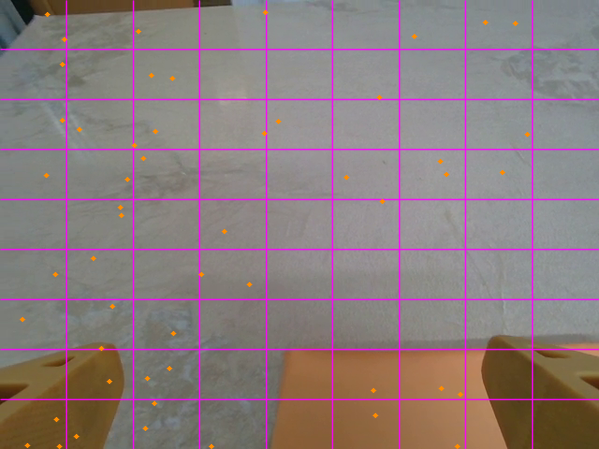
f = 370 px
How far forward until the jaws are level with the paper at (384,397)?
37 mm.
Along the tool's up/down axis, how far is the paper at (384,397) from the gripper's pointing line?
Down by 63 mm.
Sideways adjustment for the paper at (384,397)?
Right by 37 mm.
